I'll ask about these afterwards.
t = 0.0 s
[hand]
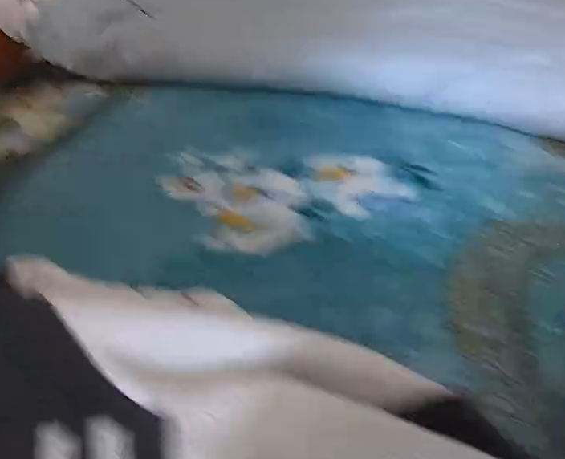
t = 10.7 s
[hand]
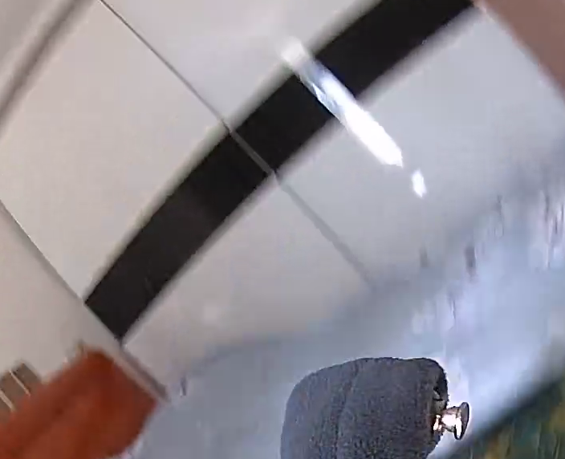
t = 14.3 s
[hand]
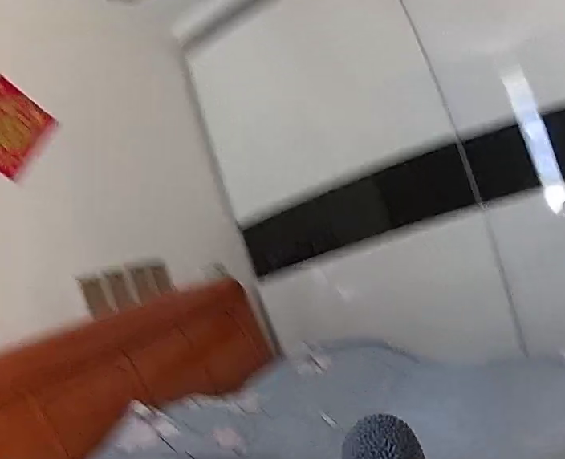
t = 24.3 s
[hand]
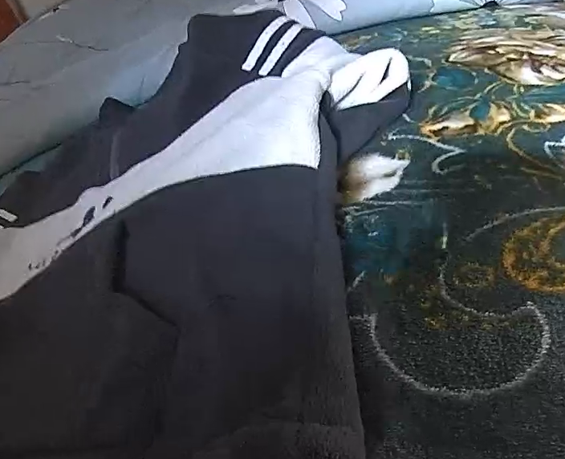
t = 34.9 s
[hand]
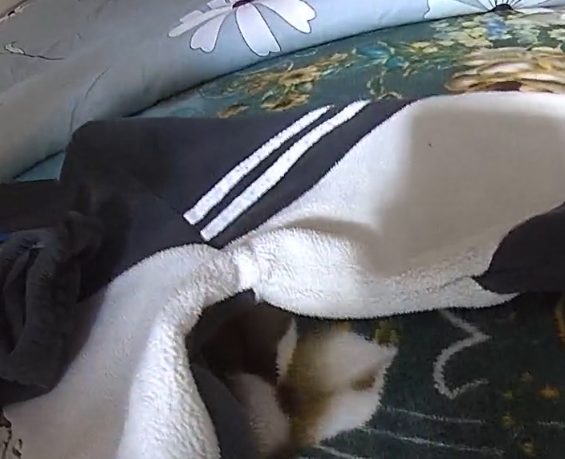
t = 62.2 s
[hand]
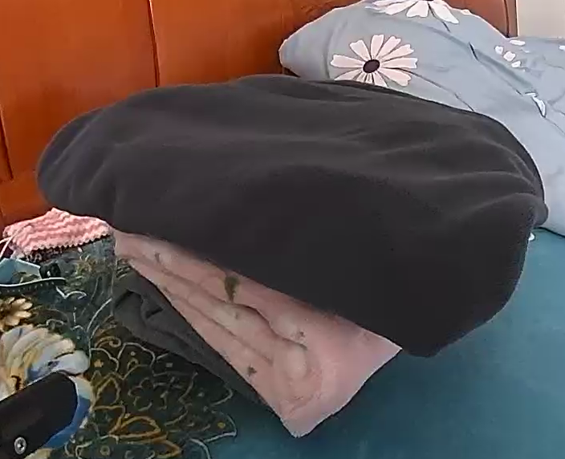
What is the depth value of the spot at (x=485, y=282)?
Roughly 20.1 cm.
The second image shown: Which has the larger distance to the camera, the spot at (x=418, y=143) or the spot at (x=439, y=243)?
The spot at (x=418, y=143).
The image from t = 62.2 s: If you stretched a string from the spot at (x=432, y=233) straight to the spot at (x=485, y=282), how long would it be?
Roughly 3.1 cm.
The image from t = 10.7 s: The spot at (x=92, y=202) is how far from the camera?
Roughly 213.9 cm.
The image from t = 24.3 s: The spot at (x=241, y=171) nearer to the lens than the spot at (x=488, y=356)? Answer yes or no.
No.
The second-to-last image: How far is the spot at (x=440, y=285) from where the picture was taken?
Roughly 16.8 cm.
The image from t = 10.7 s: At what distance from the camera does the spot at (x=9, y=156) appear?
Roughly 222.7 cm.
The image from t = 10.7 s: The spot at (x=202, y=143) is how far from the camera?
Roughly 196.9 cm.
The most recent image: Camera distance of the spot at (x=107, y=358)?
Roughly 42.2 cm.
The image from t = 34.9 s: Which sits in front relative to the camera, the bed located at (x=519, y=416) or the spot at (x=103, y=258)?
The bed located at (x=519, y=416).
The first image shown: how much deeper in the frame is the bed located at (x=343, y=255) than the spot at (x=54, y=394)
Roughly 17.0 cm.
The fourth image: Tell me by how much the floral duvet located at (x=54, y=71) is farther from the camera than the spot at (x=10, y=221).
Roughly 61.4 cm.
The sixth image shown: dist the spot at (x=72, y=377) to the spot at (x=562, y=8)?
Roughly 198.8 cm.
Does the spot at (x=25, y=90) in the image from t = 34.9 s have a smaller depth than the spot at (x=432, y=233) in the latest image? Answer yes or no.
No.
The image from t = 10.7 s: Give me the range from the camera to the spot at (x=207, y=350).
Roughly 211.9 cm.
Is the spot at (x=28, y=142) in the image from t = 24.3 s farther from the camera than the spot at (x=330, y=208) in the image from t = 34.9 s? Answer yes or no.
Yes.
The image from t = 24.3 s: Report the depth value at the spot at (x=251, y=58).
Roughly 41.8 cm.
